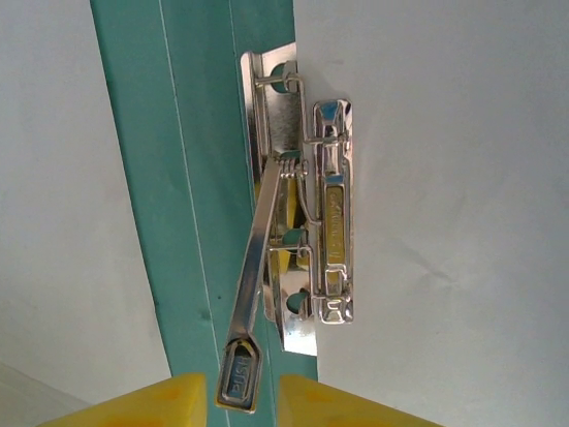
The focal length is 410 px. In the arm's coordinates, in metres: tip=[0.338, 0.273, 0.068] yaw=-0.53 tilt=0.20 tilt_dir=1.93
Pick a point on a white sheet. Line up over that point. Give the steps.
White sheet: pixel (455, 85)
Where the gripper would land: (242, 393)
Error right in the image ≈ 0.050 m
Error up in the image ≈ 0.069 m
Image right, in the arm's axes = (cos(yaw), sin(yaw)) = (cos(-0.53), sin(-0.53)) = (0.863, -0.506)
Image up, in the arm's axes = (-sin(yaw), cos(yaw)) = (0.506, 0.863)
Move = error right × image right + error up × image up = 0.050 × (0.863, -0.506) + 0.069 × (0.506, 0.863) = (0.078, 0.034) m
Target = tip + move = (0.338, 0.273) + (0.078, 0.034) = (0.416, 0.307) m
Length of the move = √(0.078² + 0.034²) = 0.085 m
Lined up before the move (within 0.02 m)? 0.085 ≥ 0.02, so no
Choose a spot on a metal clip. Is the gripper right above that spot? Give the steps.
Metal clip: pixel (298, 252)
Where the gripper would land: (242, 393)
Error right in the image ≈ 0.011 m
Error up in the image ≈ 0.019 m
Image right, in the arm's axes = (cos(yaw), sin(yaw)) = (cos(-0.53), sin(-0.53)) = (0.863, -0.506)
Image up, in the arm's axes = (-sin(yaw), cos(yaw)) = (0.506, 0.863)
Move = error right × image right + error up × image up = 0.011 × (0.863, -0.506) + 0.019 × (0.506, 0.863) = (0.019, 0.011) m
Target = tip + move = (0.338, 0.273) + (0.019, 0.011) = (0.357, 0.284) m
Length of the move = √(0.019² + 0.011²) = 0.022 m
Lined up (within 0.02 m)? 0.022 ≥ 0.02, so no
